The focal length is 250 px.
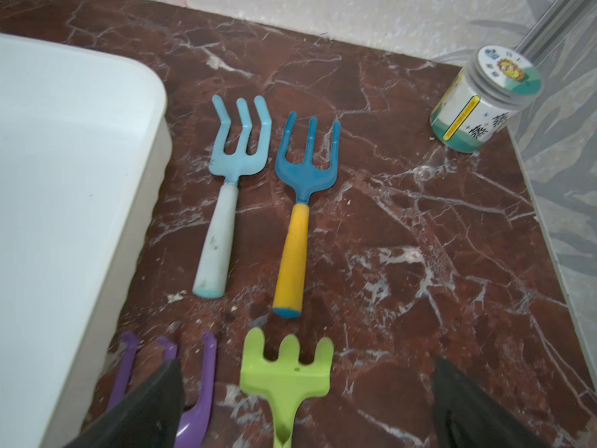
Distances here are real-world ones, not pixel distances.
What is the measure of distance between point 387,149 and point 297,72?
0.17 meters

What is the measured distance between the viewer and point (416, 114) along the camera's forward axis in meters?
0.36

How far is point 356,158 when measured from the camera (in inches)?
12.36

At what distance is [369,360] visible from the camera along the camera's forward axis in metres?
0.22

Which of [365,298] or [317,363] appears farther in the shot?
[365,298]

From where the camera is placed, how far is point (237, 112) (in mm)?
317

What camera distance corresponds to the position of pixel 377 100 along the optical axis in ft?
1.18

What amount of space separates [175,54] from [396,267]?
380mm

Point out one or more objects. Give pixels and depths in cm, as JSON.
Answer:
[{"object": "purple rake", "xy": [208, 377], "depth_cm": 20.0}, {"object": "green hand rake", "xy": [286, 373], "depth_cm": 20.2}]

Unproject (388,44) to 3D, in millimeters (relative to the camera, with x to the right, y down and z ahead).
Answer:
(159, -293, 440)

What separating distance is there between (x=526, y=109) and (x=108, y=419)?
0.60 meters

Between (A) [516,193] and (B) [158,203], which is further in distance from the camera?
(A) [516,193]

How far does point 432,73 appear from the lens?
402 millimetres

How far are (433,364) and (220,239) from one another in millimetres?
221

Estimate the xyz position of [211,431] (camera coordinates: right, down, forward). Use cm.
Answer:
(-6.6, 14.5, 19.0)

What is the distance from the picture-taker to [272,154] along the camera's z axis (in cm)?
29.9

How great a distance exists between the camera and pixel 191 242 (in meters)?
0.24
